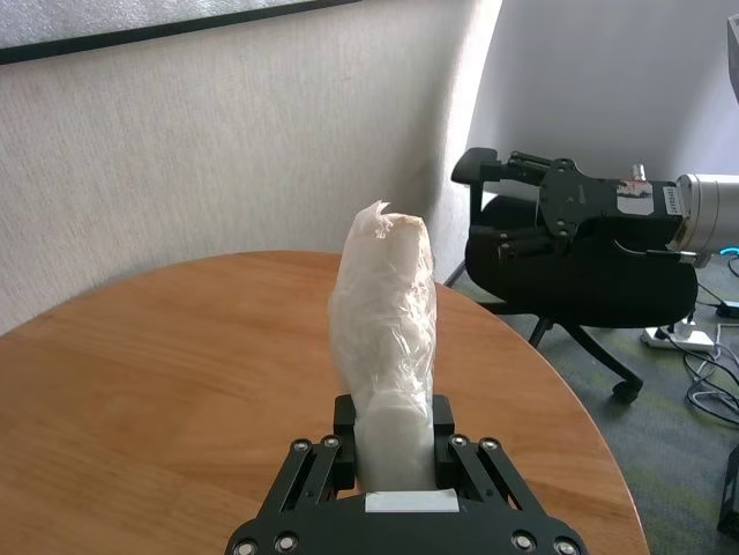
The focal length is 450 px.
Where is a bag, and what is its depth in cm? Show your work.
Position in the image: (387, 313)
Edges: (331, 346), (434, 346)
Apparent span = 434 - 331 = 103 px
Real span: about 3.9 cm
Depth = focal length * real span / apparent span = 450 * 3.9 / 103 = 17.0 cm
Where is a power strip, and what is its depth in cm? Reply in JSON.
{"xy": [682, 339], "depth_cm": 145.0}
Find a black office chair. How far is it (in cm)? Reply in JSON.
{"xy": [601, 290], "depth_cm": 99.9}
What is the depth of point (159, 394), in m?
0.395
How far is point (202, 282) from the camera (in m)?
0.522
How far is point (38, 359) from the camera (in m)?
0.430
